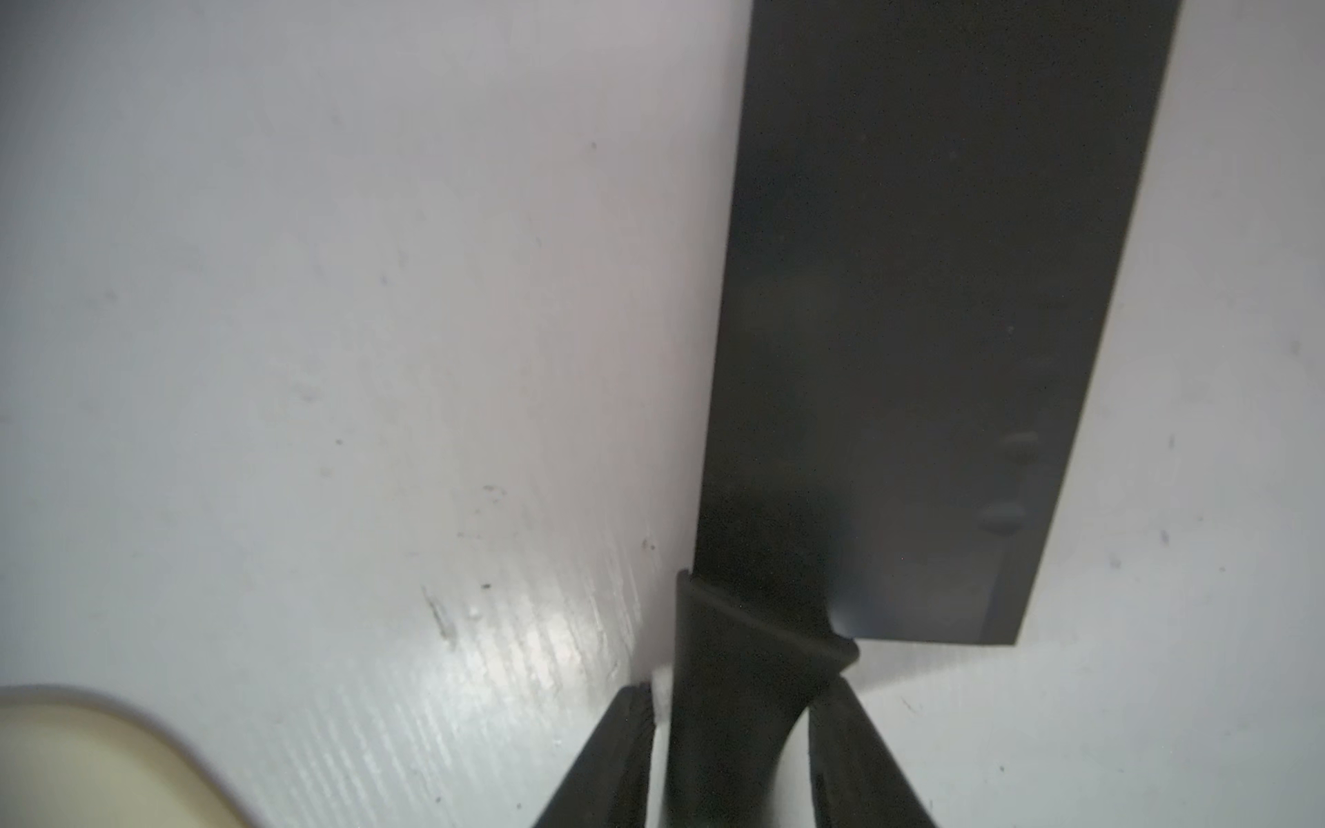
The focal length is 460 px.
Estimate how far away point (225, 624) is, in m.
0.086
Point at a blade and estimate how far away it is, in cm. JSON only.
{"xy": [945, 127], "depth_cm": 7.3}
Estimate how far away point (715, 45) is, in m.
0.070
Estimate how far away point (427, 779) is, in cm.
9.7
